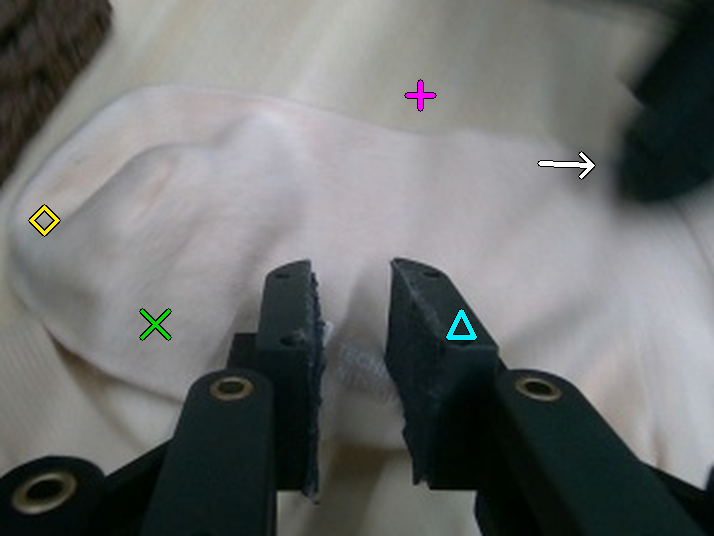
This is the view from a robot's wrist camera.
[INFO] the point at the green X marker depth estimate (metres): 0.09
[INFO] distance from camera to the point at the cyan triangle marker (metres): 0.08
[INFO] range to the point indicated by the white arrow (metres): 0.14
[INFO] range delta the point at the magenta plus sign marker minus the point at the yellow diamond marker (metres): 0.04
